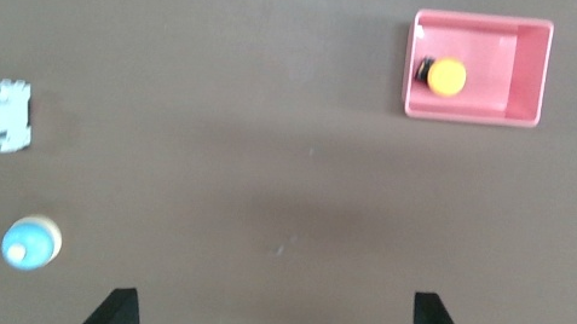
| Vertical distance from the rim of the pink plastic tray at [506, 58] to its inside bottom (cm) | 6.7 |
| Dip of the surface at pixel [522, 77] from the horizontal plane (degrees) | 86 |
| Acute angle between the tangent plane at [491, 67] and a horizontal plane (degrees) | 1 |
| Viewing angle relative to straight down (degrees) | 13 |
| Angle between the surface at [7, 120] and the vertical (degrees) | 7 |
